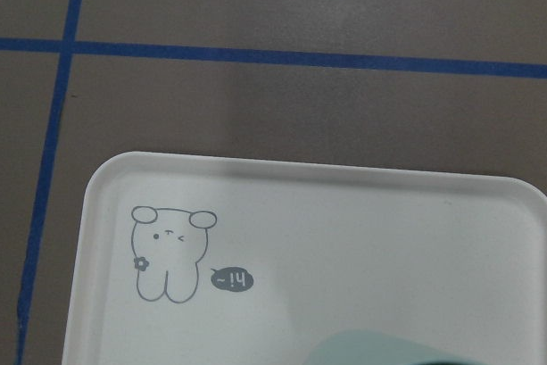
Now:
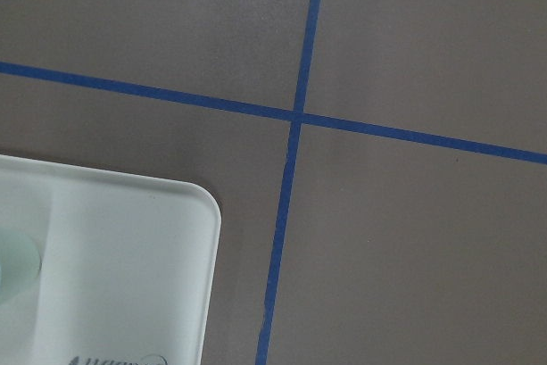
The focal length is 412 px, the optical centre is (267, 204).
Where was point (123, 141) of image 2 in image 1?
[397, 131]
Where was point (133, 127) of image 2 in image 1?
[408, 112]
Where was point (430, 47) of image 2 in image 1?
out of view
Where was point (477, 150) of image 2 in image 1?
out of view
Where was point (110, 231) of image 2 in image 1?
[394, 254]
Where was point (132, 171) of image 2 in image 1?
[413, 171]
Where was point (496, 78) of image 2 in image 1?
out of view
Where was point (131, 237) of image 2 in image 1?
[424, 261]
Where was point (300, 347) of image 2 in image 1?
out of view
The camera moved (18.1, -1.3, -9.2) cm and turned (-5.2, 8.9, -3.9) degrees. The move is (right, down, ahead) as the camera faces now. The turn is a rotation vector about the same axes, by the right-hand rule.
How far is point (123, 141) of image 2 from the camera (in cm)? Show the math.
Same point in image 1: (397, 131)
Lens distortion: small
Without the rotation = (397, 131) rotated by (5.2, -8.9, 3.9) degrees = (337, 102)
Disparity in x = 337 - 123 = 214 px
Pixels from centre = 337 - 267 = 70 px
Depth = (focal length * move right - pixels from centre * move ahead) / disparity = (412 * 18.1 - 70 * (-9.2)) / 214 = (7457.2 - (-644)) / 214 = 8101.2 / 214 = 37.9 cm
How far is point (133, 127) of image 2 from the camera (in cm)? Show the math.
Same point in image 1: (408, 112)
Lens distortion: small
Without the rotation = (408, 112) rotated by (5.2, -8.9, 3.9) degrees = (349, 84)
Disparity in x = 349 - 133 = 216 px
Pixels from centre = 349 - 267 = 82 px
Depth = (focal length * move right - pixels from centre * move ahead) / disparity = (412 * 18.1 - 82 * (-9.2)) / 216 = (7457.2 - (-754.4)) / 216 = 8211.6 / 216 = 38.0 cm
